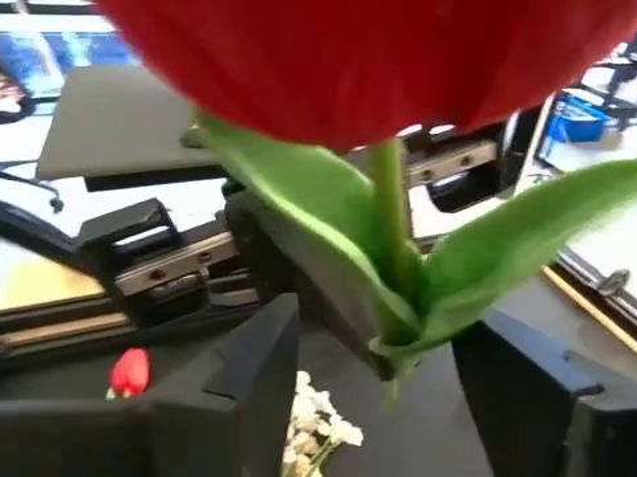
> Camera-to-point [496, 396] range?
(1) 20 mm
(2) 41 mm
(3) 10 mm
(4) 84 mm
4
> Point [445, 398] is how far from the camera?
(1) 108 mm
(2) 218 mm
(3) 441 mm
3
> I'm checking: point [490, 182] further than 130 mm from the camera?
(1) No
(2) Yes
2
> Could you work out the distance between point [88, 428] and point [445, 398]?
(1) 453 mm
(2) 208 mm
1
> What's farther from the viewpoint: point [163, 339] or point [429, 149]?
(1) point [429, 149]
(2) point [163, 339]
2
